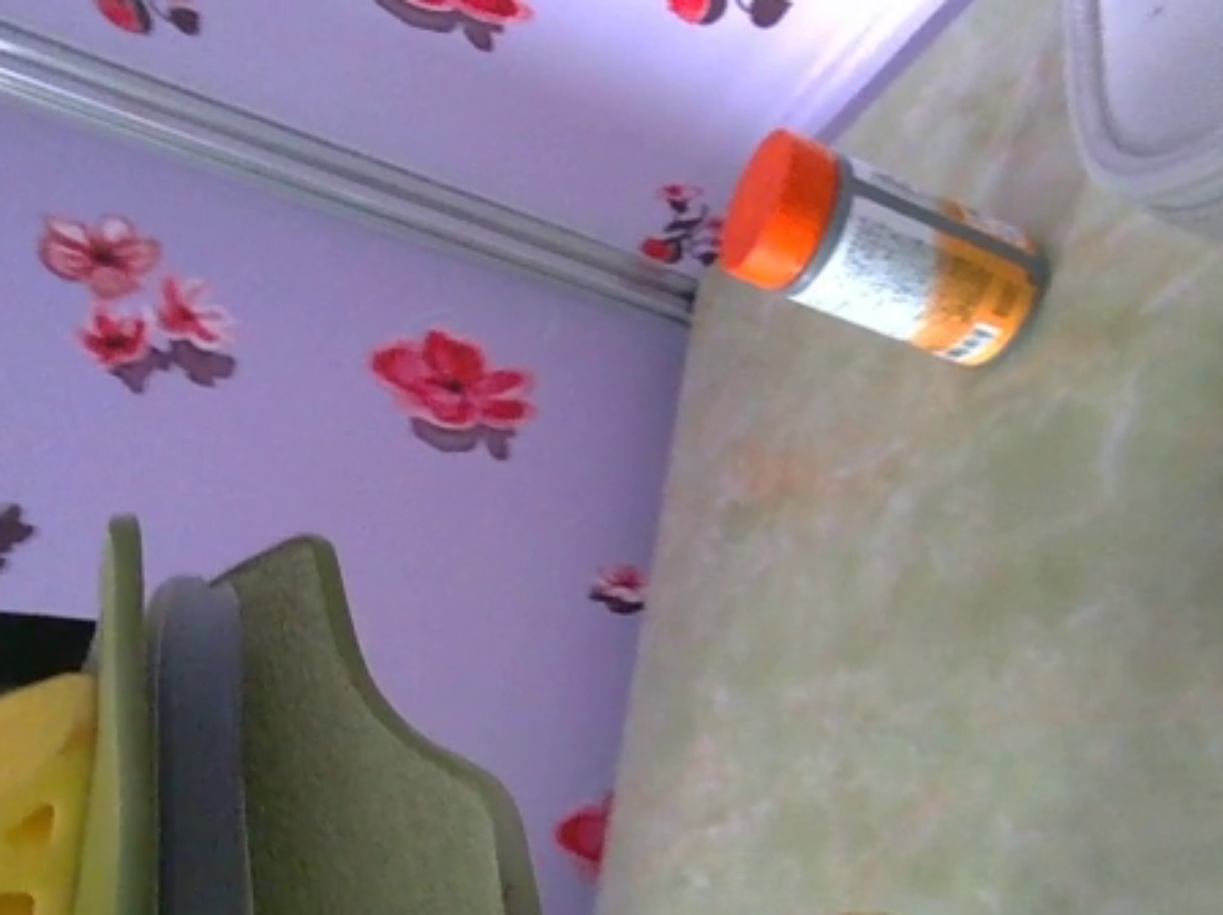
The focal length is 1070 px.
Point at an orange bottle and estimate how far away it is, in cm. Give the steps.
Position in the image: (826, 230)
Edges: (737, 194), (1030, 311)
Apparent size = √((1030 - 737)² + (311 - 194)²) = 315 px
Physical size ≈ 11.4 cm
Distance from the camera = focal length · physical size / apparent size = 1070 · 11.4 / 315 = 38.7 cm
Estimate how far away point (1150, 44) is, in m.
0.22
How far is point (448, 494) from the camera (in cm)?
74.6
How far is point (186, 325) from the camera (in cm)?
69.9
